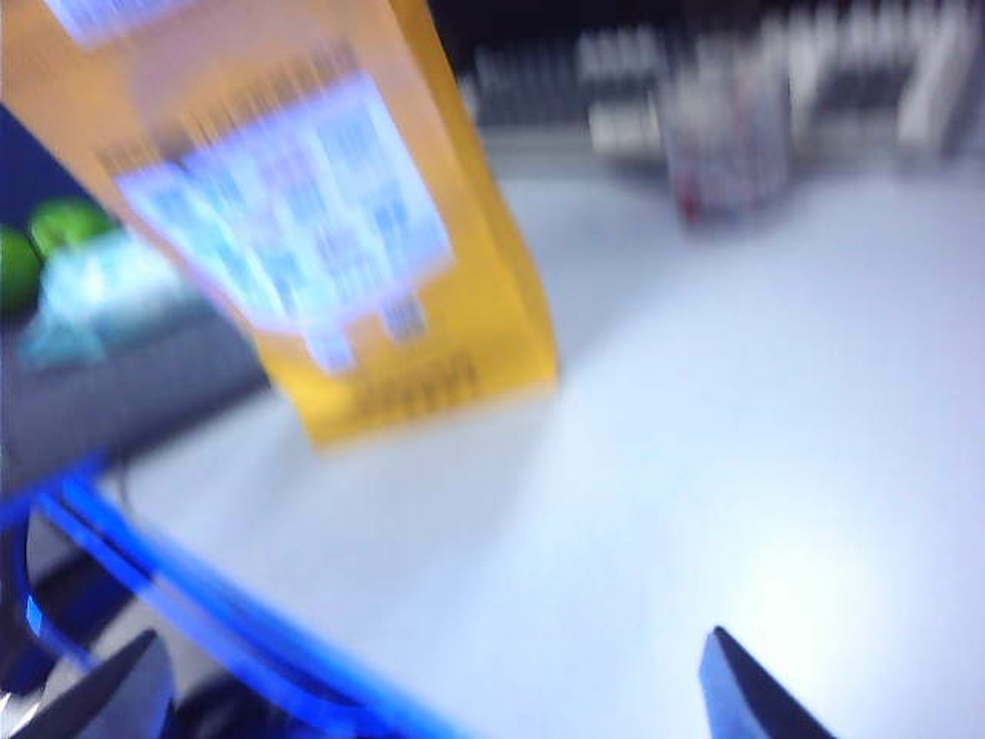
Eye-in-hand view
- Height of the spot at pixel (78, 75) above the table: 9.2 inches
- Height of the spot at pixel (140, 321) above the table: 1.4 inches
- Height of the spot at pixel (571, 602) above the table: 0.0 inches
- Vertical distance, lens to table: 10.4 inches
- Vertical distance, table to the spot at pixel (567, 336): 0.0 inches
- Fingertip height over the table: 7.1 inches
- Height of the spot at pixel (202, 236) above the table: 6.3 inches
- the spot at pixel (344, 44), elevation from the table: 8.3 inches
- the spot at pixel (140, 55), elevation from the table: 9.1 inches
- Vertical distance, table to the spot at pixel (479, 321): 2.6 inches
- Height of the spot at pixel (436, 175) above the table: 5.8 inches
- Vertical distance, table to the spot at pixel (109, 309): 2.2 inches
